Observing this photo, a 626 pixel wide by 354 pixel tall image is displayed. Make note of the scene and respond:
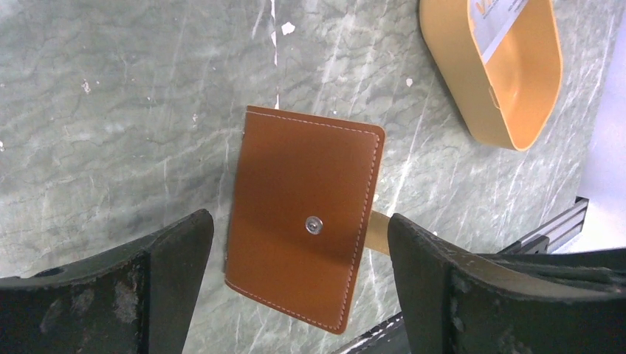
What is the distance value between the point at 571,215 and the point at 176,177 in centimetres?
68.7

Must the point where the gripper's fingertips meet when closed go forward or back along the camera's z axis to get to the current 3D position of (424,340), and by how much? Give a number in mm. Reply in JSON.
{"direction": "back", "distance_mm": 49}

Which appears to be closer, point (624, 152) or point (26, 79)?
point (26, 79)

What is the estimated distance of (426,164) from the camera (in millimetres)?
287

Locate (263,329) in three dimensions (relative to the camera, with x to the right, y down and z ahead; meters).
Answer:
(-0.034, 0.107, 0.226)

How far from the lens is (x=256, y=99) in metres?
0.181

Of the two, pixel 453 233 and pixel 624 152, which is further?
pixel 624 152

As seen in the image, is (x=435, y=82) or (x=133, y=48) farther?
(x=435, y=82)

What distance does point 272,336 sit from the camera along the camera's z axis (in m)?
0.232

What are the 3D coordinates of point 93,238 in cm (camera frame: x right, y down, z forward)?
(-10.5, 2.9, 15.1)

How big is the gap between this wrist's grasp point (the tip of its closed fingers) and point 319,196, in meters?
0.015

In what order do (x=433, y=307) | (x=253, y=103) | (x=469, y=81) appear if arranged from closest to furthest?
(x=433, y=307) → (x=253, y=103) → (x=469, y=81)

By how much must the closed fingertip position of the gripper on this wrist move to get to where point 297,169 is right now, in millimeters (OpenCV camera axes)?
(-2, -22, 13)

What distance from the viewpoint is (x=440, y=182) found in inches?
12.06

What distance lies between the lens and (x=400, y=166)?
267mm

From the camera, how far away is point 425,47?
9.81 inches

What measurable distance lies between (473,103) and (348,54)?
12.4cm

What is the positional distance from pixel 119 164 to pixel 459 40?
0.726ft

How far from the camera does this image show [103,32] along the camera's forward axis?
0.135 metres

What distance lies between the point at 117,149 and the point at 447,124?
0.261 meters

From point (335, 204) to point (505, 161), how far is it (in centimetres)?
31.0

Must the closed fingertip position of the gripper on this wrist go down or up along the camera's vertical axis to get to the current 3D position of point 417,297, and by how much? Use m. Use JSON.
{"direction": "down", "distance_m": 0.022}

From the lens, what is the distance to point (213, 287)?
19.4 cm

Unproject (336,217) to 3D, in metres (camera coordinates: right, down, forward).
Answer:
(0.012, 0.018, 0.154)

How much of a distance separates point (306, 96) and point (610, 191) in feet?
2.214

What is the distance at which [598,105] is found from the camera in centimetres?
51.3

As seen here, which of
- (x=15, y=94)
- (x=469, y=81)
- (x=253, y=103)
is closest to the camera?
(x=15, y=94)
